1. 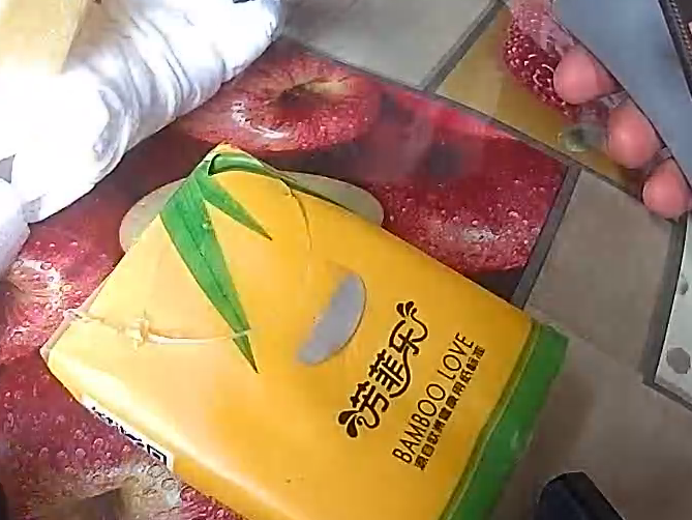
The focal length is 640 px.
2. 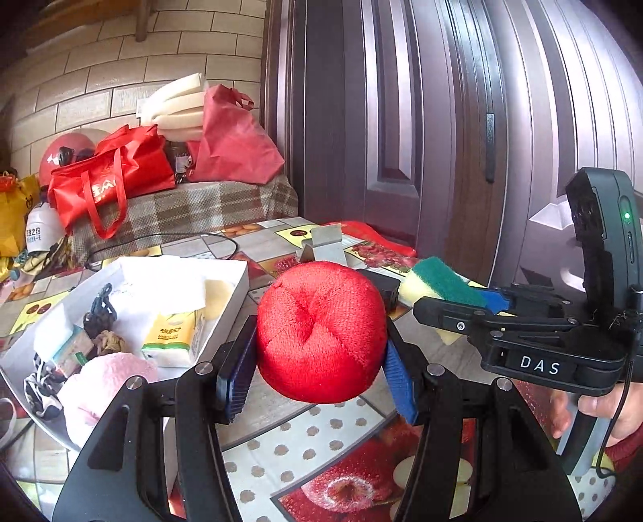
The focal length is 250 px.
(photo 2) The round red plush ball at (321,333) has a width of 54 millimeters.
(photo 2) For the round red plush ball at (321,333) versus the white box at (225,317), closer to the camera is the round red plush ball.
